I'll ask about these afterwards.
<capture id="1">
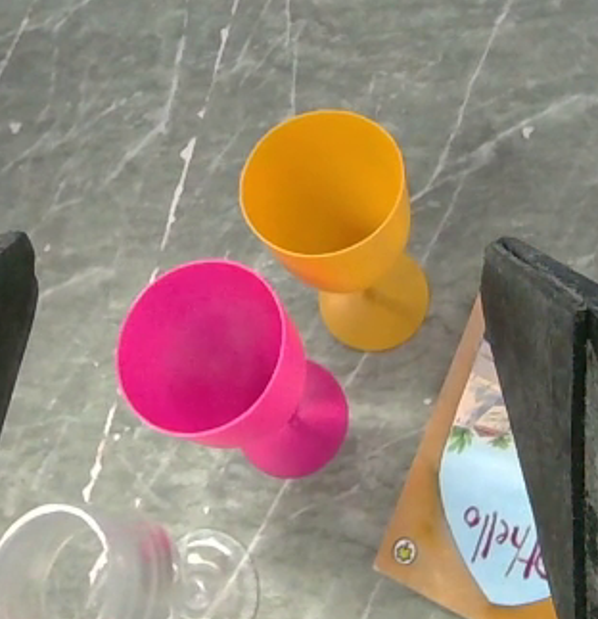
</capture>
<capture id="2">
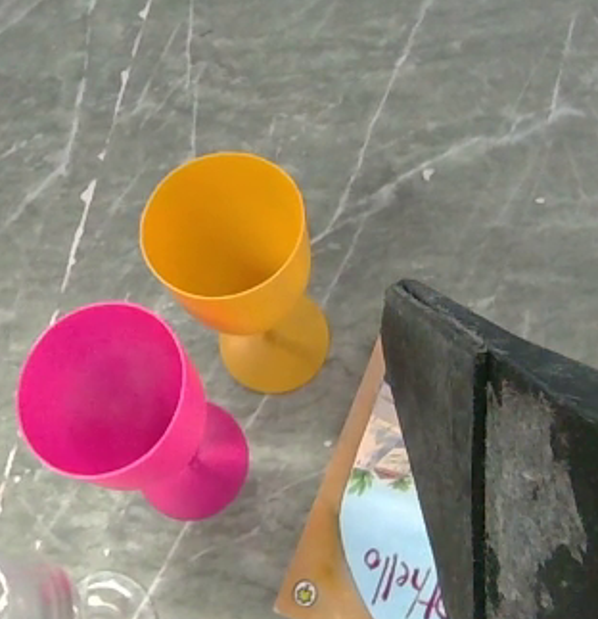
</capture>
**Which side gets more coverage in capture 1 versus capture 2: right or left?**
left

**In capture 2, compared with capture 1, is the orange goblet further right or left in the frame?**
left

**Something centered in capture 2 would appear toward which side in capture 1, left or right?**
right

